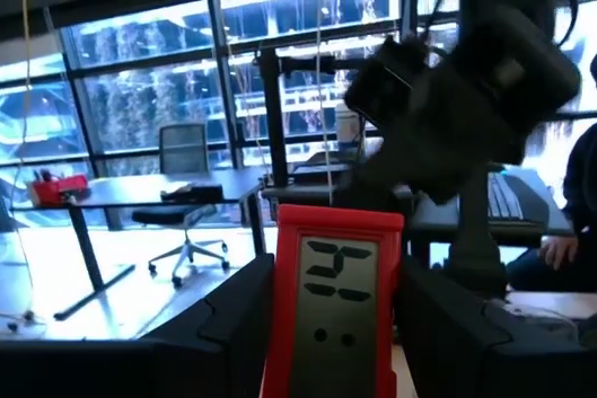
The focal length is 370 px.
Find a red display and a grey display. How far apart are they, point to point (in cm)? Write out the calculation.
Red display: at (305, 220), depth ≈ 9.9 cm
Grey display: at (332, 377), depth ≈ 9.2 cm
Difference in the image plane ≈ 4.0 cm
Depth difference = 9.9 − 9.2 = 0.7 cm
Total distance = √(difference in the image plane² + depth difference²) = √(4.0² + 0.7²) = 4.1 cm
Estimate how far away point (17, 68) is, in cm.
354.9
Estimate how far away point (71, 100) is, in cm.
357.0
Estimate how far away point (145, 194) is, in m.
2.111
